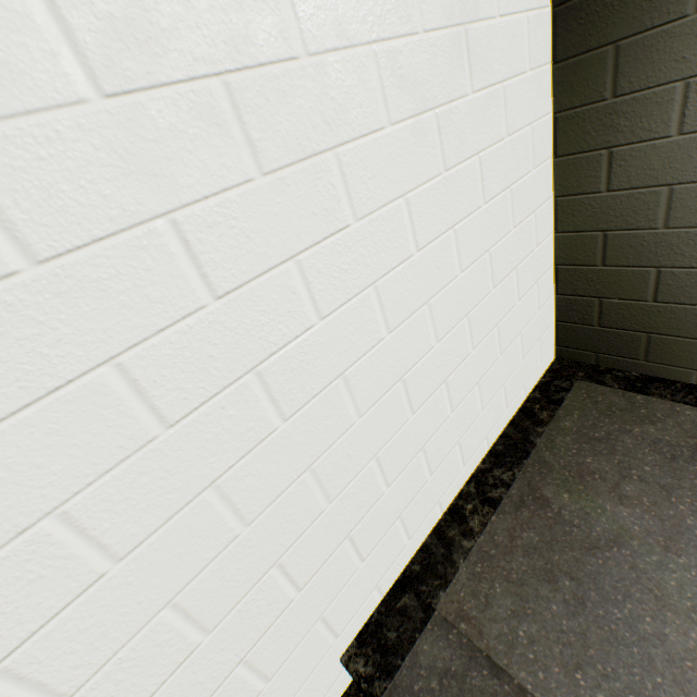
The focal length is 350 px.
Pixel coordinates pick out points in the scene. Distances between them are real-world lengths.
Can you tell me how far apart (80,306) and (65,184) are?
0.17 meters

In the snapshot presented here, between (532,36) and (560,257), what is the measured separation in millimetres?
913

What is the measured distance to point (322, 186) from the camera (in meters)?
0.78

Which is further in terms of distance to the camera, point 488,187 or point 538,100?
point 538,100

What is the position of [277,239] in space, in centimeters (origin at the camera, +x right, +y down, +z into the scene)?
(-15, -23, 73)

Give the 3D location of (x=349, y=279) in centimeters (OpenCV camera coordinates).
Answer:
(0, -18, 89)

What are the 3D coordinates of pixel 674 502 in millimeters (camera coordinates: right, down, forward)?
(1180, 557, 1261)

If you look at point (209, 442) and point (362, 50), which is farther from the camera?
point (362, 50)

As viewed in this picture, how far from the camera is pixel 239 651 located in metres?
0.89

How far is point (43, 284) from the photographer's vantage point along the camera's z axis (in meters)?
0.50

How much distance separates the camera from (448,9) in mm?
930

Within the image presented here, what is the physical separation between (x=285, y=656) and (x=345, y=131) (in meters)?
1.41

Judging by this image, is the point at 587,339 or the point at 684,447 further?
the point at 587,339

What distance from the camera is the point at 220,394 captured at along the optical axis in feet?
2.35

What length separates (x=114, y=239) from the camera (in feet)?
1.80

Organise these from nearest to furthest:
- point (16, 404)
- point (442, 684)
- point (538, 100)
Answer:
1. point (16, 404)
2. point (442, 684)
3. point (538, 100)

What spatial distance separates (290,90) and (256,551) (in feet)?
3.39

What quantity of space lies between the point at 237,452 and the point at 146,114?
64cm

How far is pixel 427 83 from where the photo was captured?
3.06ft

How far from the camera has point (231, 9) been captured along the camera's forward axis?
1.95ft

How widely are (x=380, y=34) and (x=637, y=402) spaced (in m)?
1.82

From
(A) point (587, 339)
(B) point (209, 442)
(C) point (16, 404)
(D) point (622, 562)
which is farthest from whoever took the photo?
(A) point (587, 339)

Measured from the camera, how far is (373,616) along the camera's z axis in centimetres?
126
